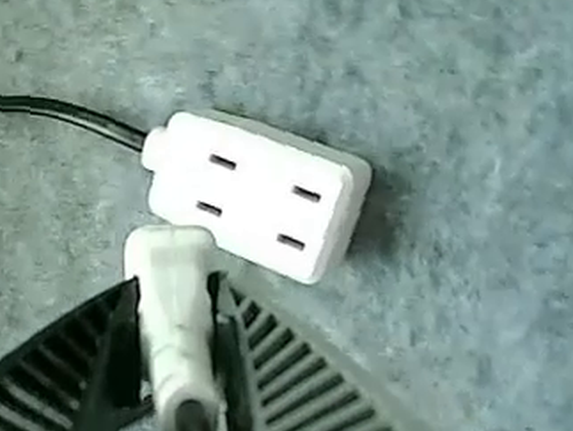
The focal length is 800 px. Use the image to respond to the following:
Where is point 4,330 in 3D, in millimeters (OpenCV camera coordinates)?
(-95, 39, 265)

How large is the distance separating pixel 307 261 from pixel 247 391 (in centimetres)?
8.8

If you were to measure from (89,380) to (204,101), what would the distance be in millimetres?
120

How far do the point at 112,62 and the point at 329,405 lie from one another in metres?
0.146

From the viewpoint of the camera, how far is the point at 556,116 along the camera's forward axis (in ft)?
0.591

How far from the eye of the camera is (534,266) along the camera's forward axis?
0.631 ft

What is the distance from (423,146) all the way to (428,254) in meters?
0.027

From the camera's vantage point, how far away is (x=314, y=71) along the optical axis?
19.7cm

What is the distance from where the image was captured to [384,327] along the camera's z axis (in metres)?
0.211

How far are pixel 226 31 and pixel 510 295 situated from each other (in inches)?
3.70

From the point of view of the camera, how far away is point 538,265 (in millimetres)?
192

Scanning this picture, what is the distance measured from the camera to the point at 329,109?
0.651 ft

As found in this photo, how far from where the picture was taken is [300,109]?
201 mm

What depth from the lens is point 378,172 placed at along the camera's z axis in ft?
0.651

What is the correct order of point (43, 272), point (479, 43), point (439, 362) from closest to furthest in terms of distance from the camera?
point (479, 43) → point (439, 362) → point (43, 272)

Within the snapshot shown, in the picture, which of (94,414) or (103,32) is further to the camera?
(103,32)

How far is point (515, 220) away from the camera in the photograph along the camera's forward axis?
0.191m

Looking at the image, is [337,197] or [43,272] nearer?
[337,197]

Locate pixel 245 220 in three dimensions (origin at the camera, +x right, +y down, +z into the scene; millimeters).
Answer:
(-10, 1, 192)

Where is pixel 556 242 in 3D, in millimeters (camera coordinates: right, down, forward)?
(60, 6, 189)

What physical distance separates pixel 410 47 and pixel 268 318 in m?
0.094

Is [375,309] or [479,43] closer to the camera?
[479,43]

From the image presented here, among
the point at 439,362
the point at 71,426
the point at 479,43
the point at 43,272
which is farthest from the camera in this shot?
the point at 43,272
